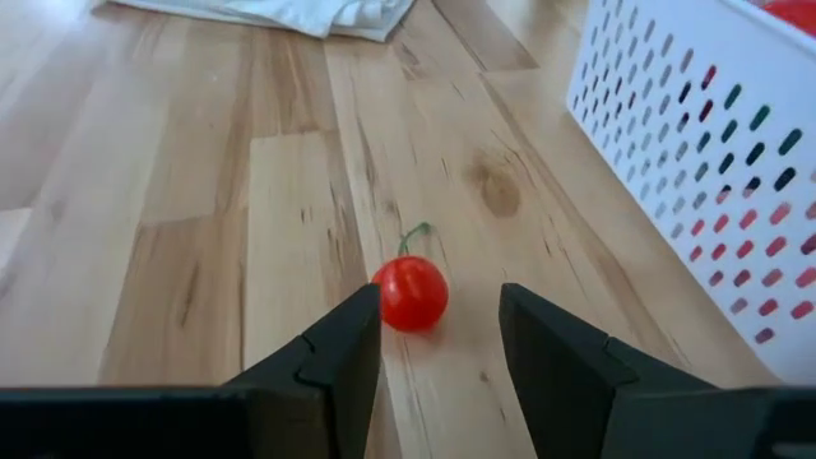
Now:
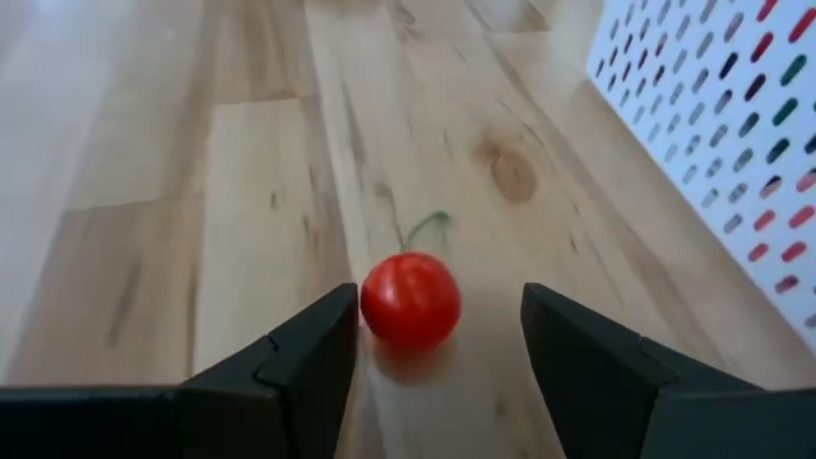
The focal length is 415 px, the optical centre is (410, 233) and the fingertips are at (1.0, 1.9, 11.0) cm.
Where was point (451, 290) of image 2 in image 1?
[441, 286]
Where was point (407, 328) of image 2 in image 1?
[405, 316]
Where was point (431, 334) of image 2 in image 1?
[425, 321]
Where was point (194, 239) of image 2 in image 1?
[241, 246]
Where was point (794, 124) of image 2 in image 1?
[736, 141]
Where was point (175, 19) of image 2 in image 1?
[218, 66]
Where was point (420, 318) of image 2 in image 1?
[415, 308]
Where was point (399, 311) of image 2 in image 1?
[398, 303]
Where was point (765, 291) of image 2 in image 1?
[703, 285]
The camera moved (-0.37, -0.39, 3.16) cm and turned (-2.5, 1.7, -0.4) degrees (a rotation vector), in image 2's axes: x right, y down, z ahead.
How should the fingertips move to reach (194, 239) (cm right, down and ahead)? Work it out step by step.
In image 1: (241, 246)
Lens distortion: small
Without the rotation = (241, 246) rotated by (2.5, -1.7, 0.4) degrees = (227, 227)
Parallax in x = 227 - 194 = 33 px
Pixels from centre = 227 - 410 = -183 px
Depth = (focal length * move right - pixels from centre * move ahead) / parallax = (415 * (-0.37) - (-183) * 3.16) / 33 = (-153.55 - (-578.28)) / 33 = 424.73 / 33 = 12.9 cm
Right of the camera = (x - centre x) * depth / focal length = (194 - 410) * 12.9 / 415 = -6.7 cm
Down from the camera = (y - centre y) * depth / focal length = (239 - 233) * 12.9 / 415 = 0.2 cm
Offset = (right, down, depth) - fingertips = (-6.7, 0.2, 12.9) - (1.0, 1.9, 11.0) = (-7.7, -1.7, 1.9) cm
Would the fingertips close on that exact spot? no
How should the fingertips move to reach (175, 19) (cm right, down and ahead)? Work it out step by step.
In image 1: (218, 66)
Lens distortion: small
Without the rotation = (218, 66) rotated by (2.5, -1.7, 0.4) degrees = (200, 41)
Parallax in x = 200 - 175 = 25 px
Pixels from centre = 200 - 410 = -210 px
Depth = (focal length * move right - pixels from centre * move ahead) / parallax = (415 * (-0.37) - (-210) * 3.16) / 25 = (-153.55 - (-663.6)) / 25 = 510.05 / 25 = 20.4 cm
Right of the camera: about -11.8 cm
Down from the camera: about -10.7 cm
Offset = (right, down, depth) - fingertips = (-11.8, -10.7, 20.4) - (1.0, 1.9, 11.0) = (-12.8, -12.6, 9.4) cm
Would the fingertips close on that exact spot? no
